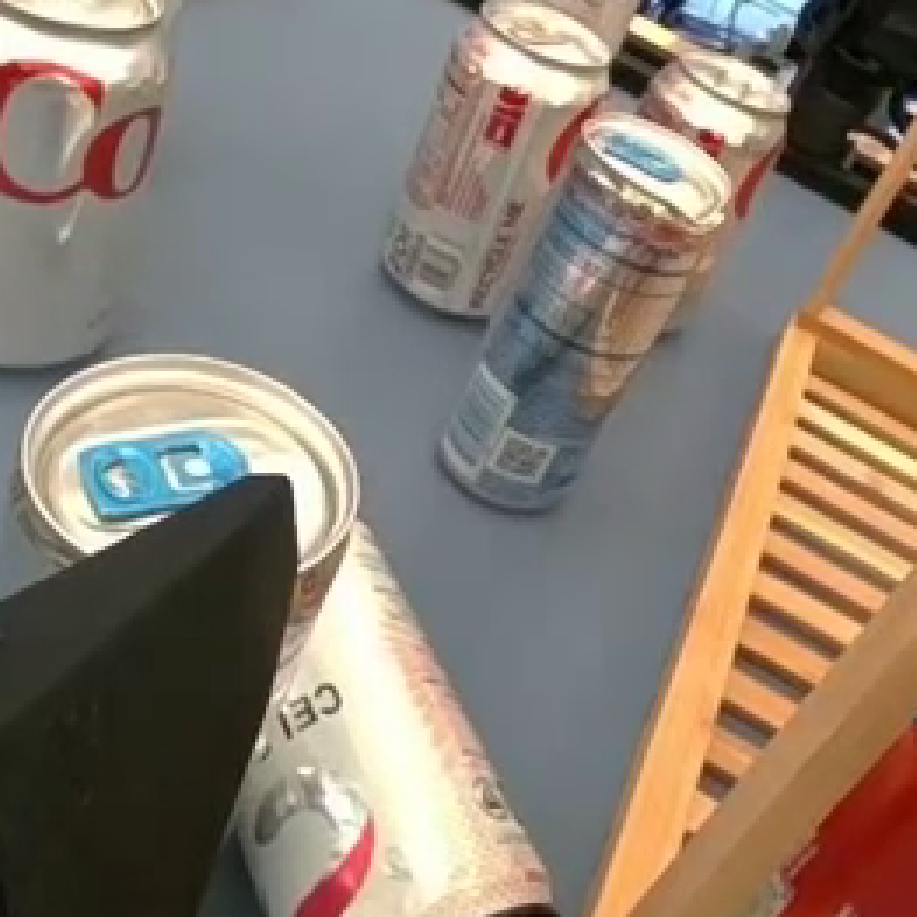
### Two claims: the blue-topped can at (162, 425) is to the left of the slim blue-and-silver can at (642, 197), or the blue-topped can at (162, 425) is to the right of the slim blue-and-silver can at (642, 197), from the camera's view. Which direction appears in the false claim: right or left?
Right.

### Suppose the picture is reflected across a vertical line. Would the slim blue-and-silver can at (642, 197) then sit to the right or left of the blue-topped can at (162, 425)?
Left.

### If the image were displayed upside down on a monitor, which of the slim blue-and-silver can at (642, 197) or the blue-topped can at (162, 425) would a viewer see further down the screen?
The slim blue-and-silver can.

